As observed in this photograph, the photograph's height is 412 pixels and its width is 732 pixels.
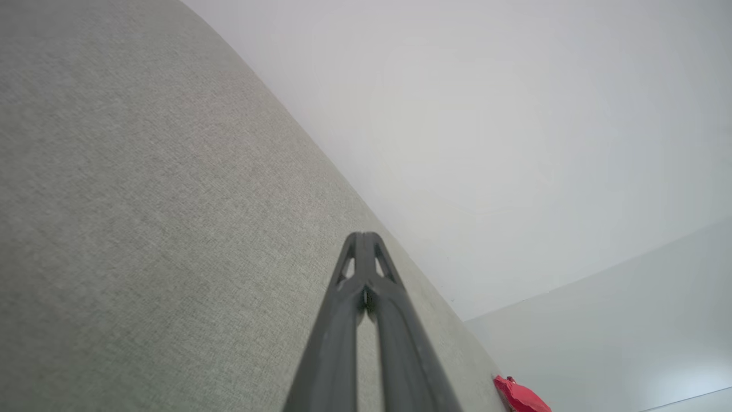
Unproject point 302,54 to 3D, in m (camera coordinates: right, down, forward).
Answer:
(-0.113, -0.269, 0.524)

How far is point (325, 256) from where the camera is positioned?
0.281m

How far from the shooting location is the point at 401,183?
2.116 feet

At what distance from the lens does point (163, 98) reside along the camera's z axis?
0.232 m

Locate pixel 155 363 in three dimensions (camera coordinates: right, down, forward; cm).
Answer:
(-10.6, 8.5, 14.0)

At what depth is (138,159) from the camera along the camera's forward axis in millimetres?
187

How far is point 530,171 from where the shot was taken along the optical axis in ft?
1.944

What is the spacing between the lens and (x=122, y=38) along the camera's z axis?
233 millimetres

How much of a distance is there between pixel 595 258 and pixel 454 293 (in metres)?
0.374

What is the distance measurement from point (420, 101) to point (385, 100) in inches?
2.68

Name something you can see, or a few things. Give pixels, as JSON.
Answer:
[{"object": "garment", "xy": [520, 395]}]

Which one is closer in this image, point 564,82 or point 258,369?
point 258,369

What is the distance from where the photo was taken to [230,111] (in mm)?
289

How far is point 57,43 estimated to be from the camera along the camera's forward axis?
18.5cm

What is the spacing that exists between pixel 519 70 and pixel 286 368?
0.558 metres

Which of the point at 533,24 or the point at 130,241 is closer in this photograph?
the point at 130,241

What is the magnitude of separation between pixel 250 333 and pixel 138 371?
6.3cm

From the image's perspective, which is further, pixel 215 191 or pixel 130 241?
pixel 215 191
